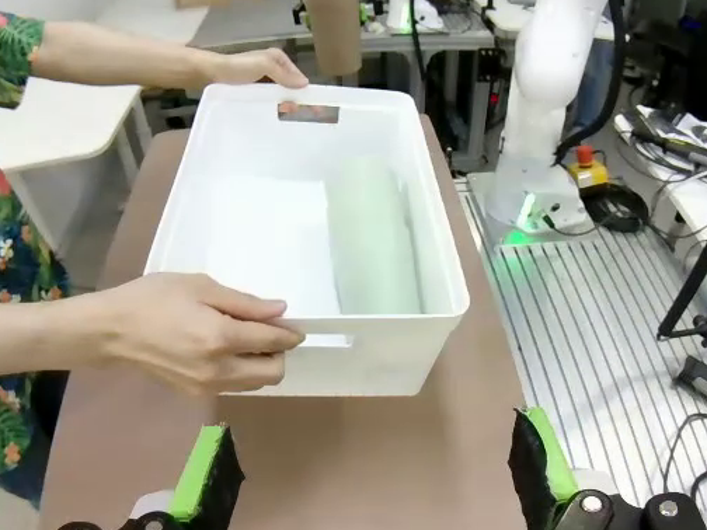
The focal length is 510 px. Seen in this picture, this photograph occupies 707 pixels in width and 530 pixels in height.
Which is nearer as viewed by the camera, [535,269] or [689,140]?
[535,269]

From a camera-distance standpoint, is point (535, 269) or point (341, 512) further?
point (535, 269)

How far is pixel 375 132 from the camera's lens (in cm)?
66.1

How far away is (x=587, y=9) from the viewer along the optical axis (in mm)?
663

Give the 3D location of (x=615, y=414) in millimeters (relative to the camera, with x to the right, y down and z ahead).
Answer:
(419, 233, 712)

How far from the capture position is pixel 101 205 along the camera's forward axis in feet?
7.61

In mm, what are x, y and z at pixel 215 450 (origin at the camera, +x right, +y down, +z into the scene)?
(-34, 46, 116)

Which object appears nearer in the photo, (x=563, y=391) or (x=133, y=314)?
(x=133, y=314)

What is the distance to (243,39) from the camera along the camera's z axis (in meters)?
1.67

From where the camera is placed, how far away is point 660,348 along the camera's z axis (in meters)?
0.79

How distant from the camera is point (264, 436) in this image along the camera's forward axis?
56.1 cm

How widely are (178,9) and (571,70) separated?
6.333ft

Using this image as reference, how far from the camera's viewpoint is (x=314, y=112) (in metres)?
0.63

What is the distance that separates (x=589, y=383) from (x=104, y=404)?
28.66 inches

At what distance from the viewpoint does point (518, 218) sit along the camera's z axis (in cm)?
98.3

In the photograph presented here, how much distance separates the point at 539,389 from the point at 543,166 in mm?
424

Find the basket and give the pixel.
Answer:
(307, 240)

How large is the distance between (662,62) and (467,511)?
3.32m
